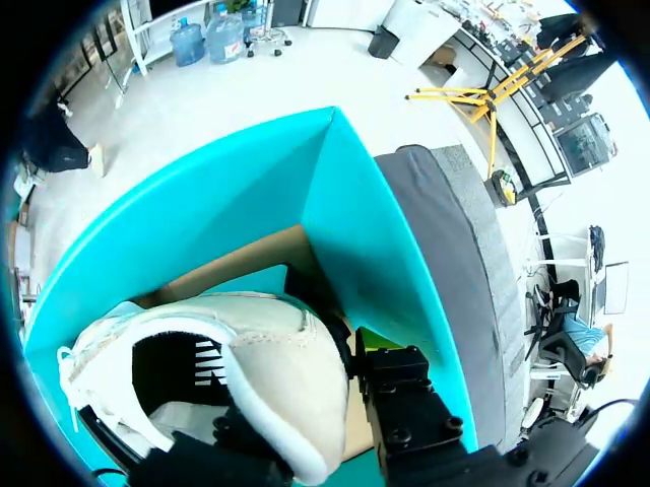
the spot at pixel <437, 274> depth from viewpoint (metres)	0.237
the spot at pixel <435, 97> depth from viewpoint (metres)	1.233
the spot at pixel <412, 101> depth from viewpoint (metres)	1.338
